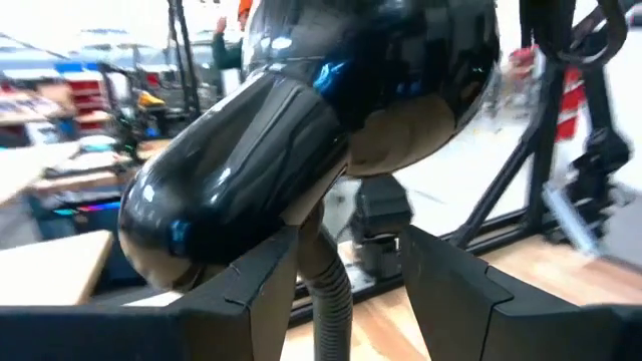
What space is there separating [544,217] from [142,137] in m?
1.739

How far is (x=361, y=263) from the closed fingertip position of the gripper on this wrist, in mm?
430

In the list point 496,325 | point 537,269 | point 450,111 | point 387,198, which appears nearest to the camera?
point 496,325

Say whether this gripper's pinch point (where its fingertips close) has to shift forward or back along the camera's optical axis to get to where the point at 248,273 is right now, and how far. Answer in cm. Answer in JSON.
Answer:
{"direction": "back", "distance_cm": 3.9}

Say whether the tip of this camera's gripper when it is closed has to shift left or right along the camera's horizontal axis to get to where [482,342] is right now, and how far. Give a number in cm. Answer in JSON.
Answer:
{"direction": "right", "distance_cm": 2.0}

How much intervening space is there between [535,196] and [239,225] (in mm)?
678

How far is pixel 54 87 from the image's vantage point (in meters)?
3.216

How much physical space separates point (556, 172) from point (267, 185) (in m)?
0.693

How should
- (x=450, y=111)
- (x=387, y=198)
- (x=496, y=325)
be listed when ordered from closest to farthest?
(x=496, y=325) → (x=450, y=111) → (x=387, y=198)

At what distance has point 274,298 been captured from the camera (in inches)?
2.90

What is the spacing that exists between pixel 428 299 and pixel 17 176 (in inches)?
76.41

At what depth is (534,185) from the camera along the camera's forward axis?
615mm

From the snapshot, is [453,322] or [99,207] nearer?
[453,322]

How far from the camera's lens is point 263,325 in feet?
0.216

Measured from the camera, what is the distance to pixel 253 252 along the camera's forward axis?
0.082 meters

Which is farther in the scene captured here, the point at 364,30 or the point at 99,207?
the point at 99,207

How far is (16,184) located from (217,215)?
1.754m

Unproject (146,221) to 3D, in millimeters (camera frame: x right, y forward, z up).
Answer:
(-53, 97, -11)

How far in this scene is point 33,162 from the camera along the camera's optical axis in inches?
66.34

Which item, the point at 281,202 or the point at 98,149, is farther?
the point at 98,149

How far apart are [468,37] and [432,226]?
1.977 feet

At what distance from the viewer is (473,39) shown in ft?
0.384

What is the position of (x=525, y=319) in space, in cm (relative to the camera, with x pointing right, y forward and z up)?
(3.2, 5.0, -2.1)

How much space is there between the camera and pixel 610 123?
70.0cm

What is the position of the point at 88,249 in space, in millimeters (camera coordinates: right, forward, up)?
(-533, 732, -151)

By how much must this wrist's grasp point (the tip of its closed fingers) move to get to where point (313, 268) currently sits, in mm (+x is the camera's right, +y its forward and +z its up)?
(-14, 21, -15)

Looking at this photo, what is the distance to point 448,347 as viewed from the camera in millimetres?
75
